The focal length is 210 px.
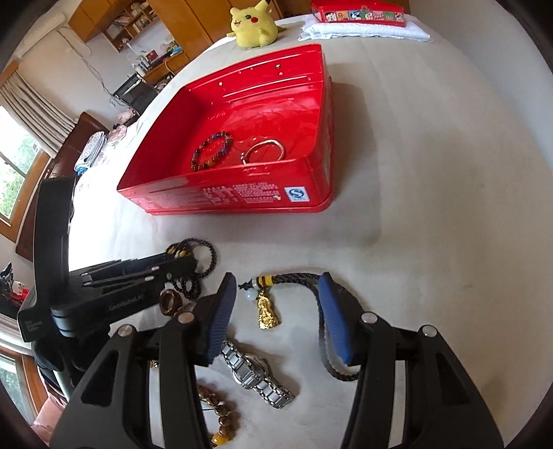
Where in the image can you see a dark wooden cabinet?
[74, 137]

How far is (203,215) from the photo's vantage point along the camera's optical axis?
0.223m

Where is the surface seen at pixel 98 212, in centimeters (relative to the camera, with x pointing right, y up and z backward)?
(-41.0, 3.3, -35.8)

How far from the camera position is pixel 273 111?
0.262m

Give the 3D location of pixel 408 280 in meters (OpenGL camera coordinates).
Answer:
(0.096, -0.040, -0.132)

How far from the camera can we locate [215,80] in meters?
0.278

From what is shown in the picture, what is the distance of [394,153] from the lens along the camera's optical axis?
0.578ft

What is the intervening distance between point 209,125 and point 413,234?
32.2 centimetres

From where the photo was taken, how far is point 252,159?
23.3 centimetres

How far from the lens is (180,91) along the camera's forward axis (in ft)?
0.940

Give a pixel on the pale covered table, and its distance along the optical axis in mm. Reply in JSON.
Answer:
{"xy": [431, 172], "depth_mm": 156}

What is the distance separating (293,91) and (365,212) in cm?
22.4

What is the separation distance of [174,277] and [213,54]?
0.830 m

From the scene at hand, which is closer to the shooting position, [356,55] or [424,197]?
[424,197]

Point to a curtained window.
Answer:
(20, 148)

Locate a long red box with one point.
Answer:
(357, 13)

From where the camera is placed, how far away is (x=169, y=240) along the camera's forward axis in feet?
0.747

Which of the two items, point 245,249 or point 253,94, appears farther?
point 253,94

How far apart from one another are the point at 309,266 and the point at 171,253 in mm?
146

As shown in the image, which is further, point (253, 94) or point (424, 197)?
point (253, 94)

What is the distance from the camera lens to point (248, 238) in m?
0.192
